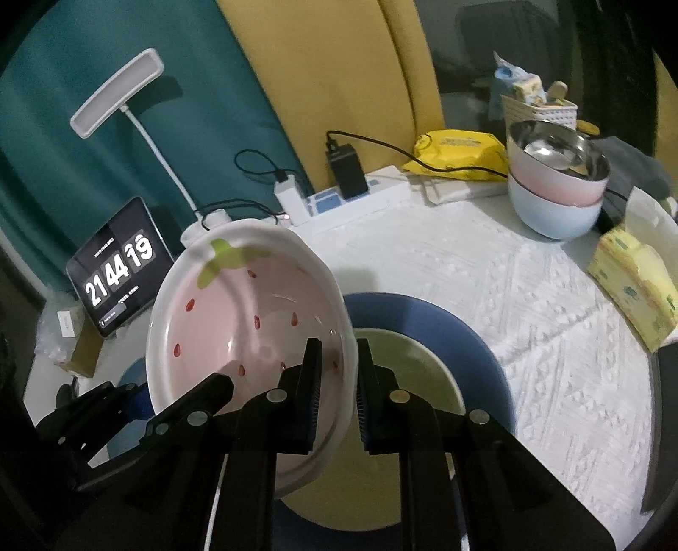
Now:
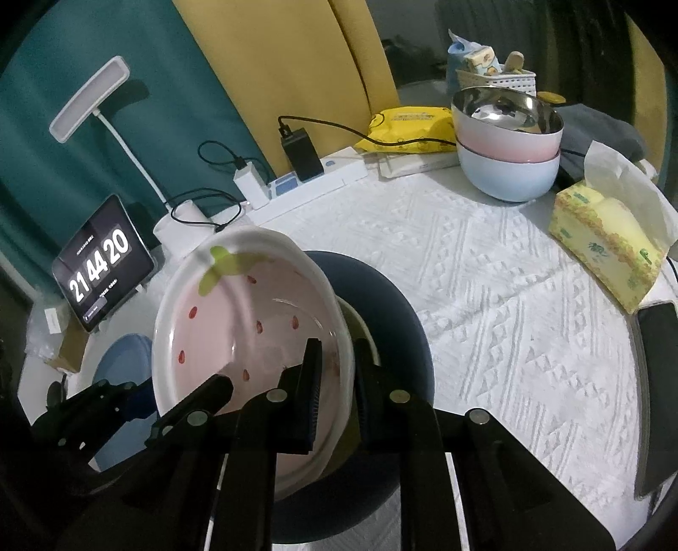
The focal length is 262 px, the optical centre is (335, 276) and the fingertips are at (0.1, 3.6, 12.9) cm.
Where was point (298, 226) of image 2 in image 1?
[341, 248]
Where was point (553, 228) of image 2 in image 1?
[592, 268]
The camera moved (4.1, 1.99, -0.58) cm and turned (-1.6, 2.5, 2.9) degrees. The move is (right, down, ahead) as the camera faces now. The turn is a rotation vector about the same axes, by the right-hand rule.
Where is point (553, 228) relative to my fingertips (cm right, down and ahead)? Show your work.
In image 1: (592, 268)
Lens distortion: too large to triangulate
Depth by eye ≈ 17.8 cm
Right of the camera ≈ 20.3 cm
Down from the camera ≈ -4.5 cm
Offset = (right, down, depth) - fingertips = (20.3, -4.5, 17.8) - (0.1, 3.6, 12.9) = (20.2, -8.1, 4.9) cm
Between the fingers? no
